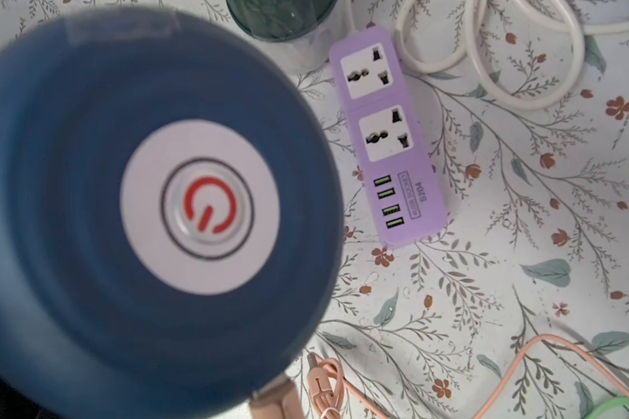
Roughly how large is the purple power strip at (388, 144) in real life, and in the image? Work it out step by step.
Physical size ~ 15.8 cm
Opposite edges: (356, 34), (417, 239)
Size in pixels = sqrt((417 - 356)**2 + (239 - 34)**2) = 214 px
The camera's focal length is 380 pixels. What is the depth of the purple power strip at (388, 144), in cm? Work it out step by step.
Distance from the camera = focal length * physical size / size in pixels = 380 * 15.8 / 214 = 28.1 cm
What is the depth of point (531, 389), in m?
0.283
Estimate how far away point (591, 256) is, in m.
0.281
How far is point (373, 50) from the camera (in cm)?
29.6
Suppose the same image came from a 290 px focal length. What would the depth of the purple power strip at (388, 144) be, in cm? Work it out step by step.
Distance from the camera = focal length * physical size / size in pixels = 290 * 15.8 / 214 = 21.4 cm
